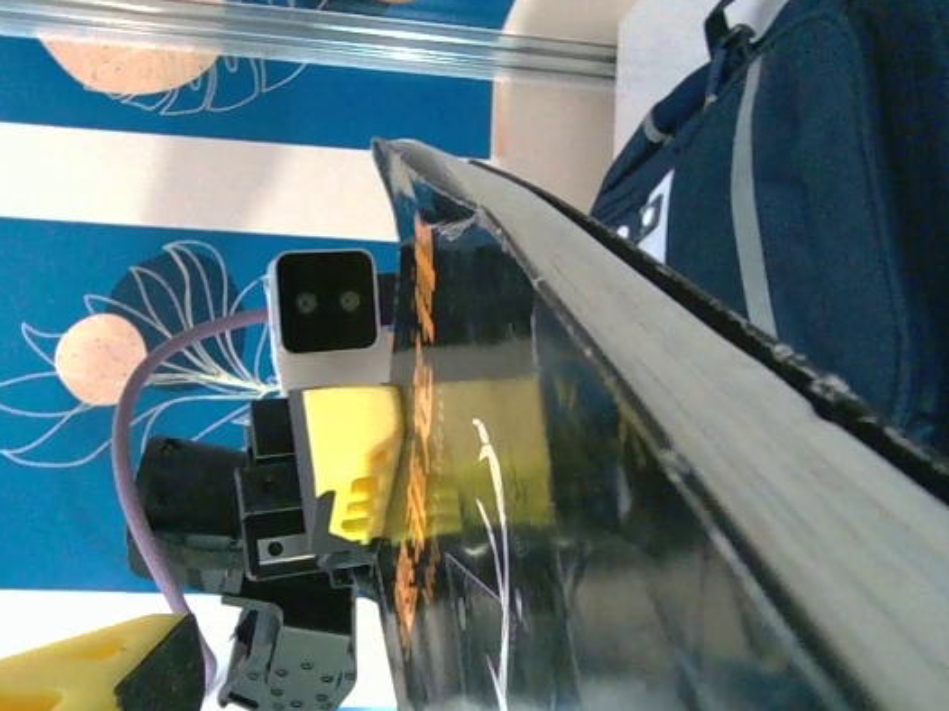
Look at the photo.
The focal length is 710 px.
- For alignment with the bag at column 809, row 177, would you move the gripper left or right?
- Pretty sure it's right.
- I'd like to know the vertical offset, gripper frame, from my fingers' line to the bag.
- 19 millimeters up in the wrist view.
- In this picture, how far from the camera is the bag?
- I'd say 308 millimeters.
